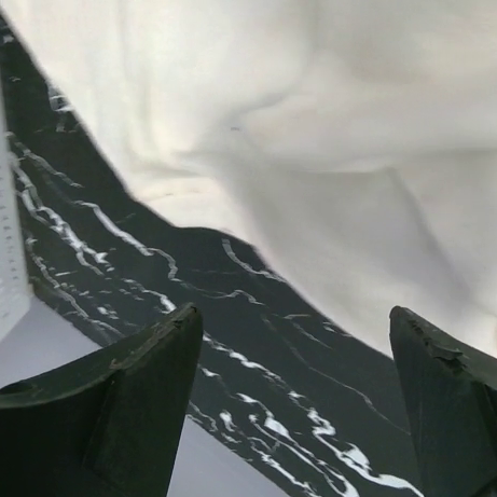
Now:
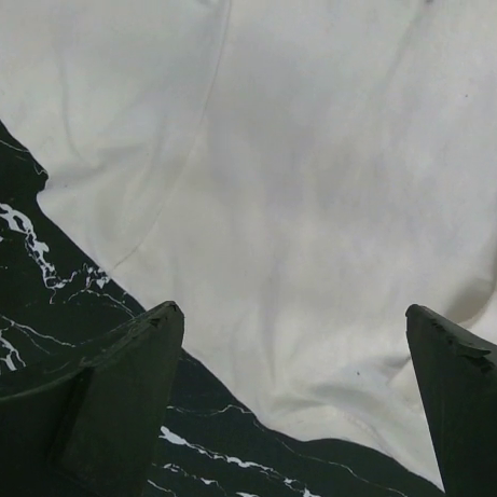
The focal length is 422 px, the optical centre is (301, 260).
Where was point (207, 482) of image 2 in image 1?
[209, 374]
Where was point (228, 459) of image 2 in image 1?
[231, 354]
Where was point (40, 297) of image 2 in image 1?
[49, 121]
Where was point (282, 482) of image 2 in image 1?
[287, 394]
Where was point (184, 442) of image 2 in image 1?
hidden
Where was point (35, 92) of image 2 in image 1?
out of view
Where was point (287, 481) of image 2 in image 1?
[293, 394]
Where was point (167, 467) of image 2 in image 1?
hidden
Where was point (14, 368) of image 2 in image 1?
[31, 206]
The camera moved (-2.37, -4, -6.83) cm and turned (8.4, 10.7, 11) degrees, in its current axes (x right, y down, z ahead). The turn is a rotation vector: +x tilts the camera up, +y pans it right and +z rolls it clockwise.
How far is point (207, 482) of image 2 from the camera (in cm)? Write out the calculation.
Match in image 1: (209, 374)
Lens distortion: small
Without the rotation = (209, 374) rotated by (-8.4, -10.7, -11) degrees = (148, 478)
Disparity in x = 148 - 207 = -59 px
Pixels from centre = 148 - 301 = -153 px
Depth = (focal length × move right - pixels from centre × move ahead) / disparity = (422 × (-2.37) - (-153) × (-6.83)) / (-59) = (-1000.14 - 1044.99) / (-59) = -2045.13 / (-59) = 34.7 cm
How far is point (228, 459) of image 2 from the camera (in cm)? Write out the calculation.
Match in image 1: (231, 354)
Lens distortion: small
Without the rotation = (231, 354) rotated by (-8.4, -10.7, -11) degrees = (169, 449)
Disparity in x = 169 - 228 = -59 px
Pixels from centre = 169 - 301 = -132 px
Depth = (focal length × move right - pixels from centre × move ahead) / disparity = (422 × (-2.37) - (-132) × (-6.83)) / (-59) = (-1000.14 - 901.56) / (-59) = -1901.7 / (-59) = 32.2 cm
